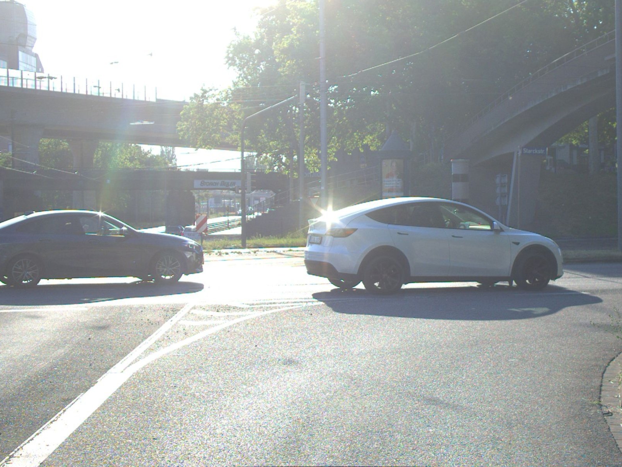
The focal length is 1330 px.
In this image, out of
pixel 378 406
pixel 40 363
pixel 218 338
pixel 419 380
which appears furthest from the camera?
pixel 218 338

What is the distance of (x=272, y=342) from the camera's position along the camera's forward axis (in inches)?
586

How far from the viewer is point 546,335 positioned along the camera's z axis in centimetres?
1582

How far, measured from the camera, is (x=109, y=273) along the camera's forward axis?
24.9 metres

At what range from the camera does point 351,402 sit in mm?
10395

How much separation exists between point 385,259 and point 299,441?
13.9m

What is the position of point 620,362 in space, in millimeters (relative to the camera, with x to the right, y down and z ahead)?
(3115, 1284, 13365)

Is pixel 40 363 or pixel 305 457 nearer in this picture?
pixel 305 457

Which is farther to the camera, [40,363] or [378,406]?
[40,363]

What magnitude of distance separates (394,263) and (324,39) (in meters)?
56.6

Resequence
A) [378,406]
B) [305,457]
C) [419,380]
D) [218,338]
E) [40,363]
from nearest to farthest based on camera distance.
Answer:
[305,457]
[378,406]
[419,380]
[40,363]
[218,338]

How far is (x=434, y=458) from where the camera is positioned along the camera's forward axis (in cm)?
829

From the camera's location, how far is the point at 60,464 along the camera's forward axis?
26.2ft

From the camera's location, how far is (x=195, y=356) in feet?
44.4

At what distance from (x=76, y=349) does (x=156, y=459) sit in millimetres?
6450

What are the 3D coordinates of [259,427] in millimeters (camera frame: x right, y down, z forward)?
(-361, 1335, 9252)

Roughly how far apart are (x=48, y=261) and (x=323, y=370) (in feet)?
42.5

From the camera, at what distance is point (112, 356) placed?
1351cm

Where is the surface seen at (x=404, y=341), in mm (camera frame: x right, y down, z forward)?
(1054, 1215, 15087)

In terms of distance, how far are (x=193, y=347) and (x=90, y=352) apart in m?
1.10

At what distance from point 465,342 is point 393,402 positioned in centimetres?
460

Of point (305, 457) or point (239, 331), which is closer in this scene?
point (305, 457)

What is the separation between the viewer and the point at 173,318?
59.0ft
